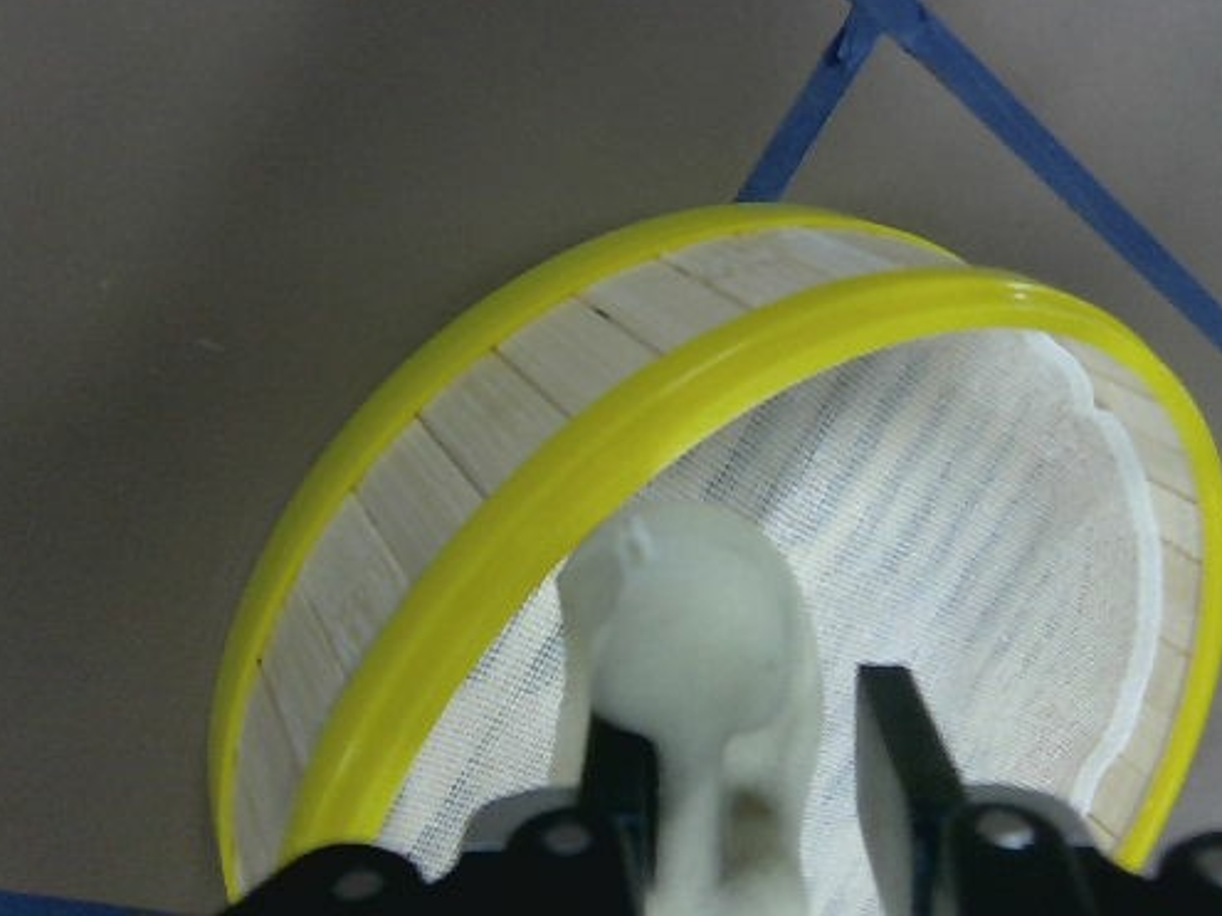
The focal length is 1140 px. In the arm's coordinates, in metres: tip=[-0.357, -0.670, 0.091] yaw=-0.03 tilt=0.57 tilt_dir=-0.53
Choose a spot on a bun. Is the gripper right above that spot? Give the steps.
Bun: at (685, 657)
Going straight down, the gripper lands at: (754, 737)
Gap right in the picture ≈ -0.011 m
Gap up in the picture ≈ 0.019 m
Picture right, in the arm's axes = (cos(yaw), sin(yaw)) = (cos(-0.03), sin(-0.03)) = (1.000, -0.030)
Picture up, in the arm's axes = (-sin(yaw), cos(yaw)) = (0.030, 1.000)
Move = gap right × picture right + gap up × picture up = -0.011 × (1.000, -0.030) + 0.019 × (0.030, 1.000) = (-0.010, 0.019) m
New position = tip + move = (-0.357, -0.670) + (-0.010, 0.019) = (-0.367, -0.651) m
Distance to move = √((-0.010)² + 0.019²) = 0.021 m
Lined up (within 0.02 m)? 0.021 ≥ 0.02, so no
